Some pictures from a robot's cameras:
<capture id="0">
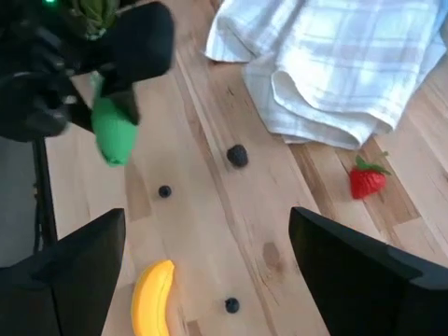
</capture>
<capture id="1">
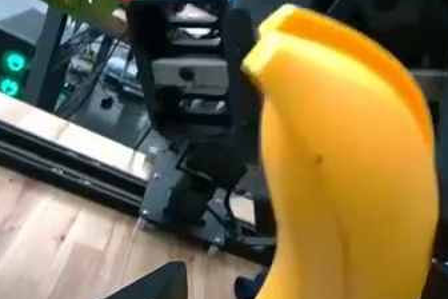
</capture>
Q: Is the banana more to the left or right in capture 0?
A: left
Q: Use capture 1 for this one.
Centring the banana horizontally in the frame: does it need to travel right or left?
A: left
